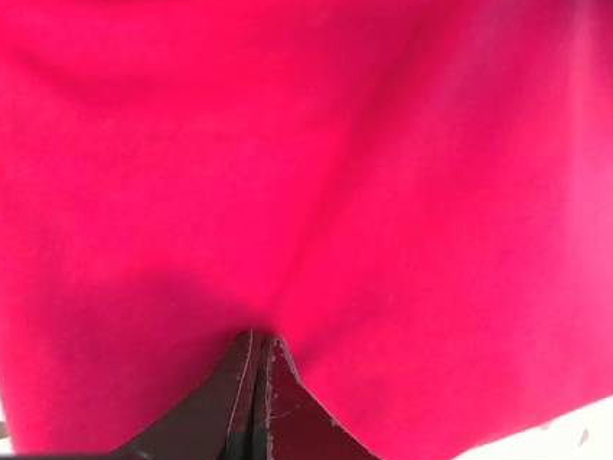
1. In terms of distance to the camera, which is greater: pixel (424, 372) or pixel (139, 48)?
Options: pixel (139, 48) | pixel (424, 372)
pixel (424, 372)
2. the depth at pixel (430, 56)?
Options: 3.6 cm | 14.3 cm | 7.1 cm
14.3 cm
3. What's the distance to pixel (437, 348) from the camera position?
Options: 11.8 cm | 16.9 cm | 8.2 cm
16.9 cm
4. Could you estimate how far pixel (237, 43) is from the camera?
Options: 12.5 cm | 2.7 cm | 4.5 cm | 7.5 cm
12.5 cm
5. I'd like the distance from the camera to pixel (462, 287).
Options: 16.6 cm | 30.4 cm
16.6 cm
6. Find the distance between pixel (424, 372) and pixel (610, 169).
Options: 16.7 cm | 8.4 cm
8.4 cm
